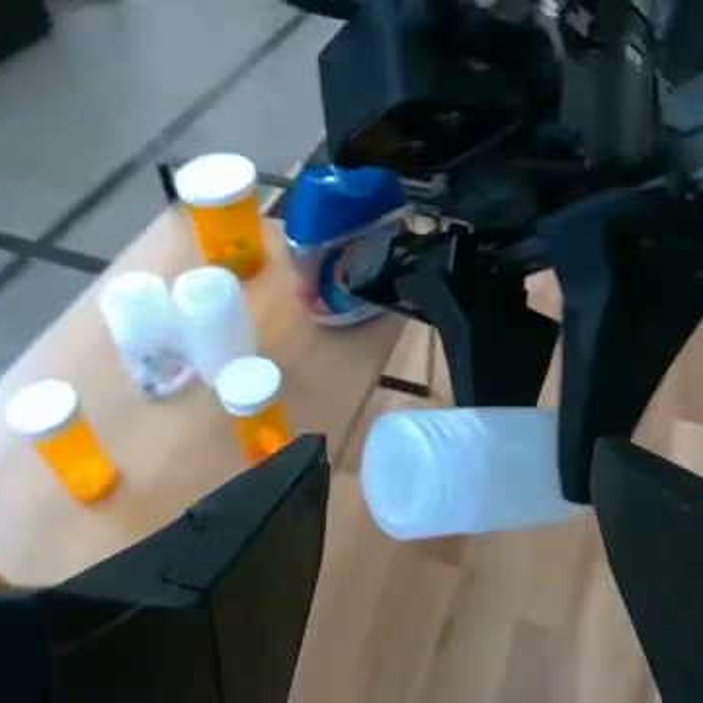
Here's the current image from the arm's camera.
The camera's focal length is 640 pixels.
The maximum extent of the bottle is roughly 5.7 cm.
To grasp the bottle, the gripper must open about 3.5 cm.
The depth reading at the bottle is 17.1 cm.
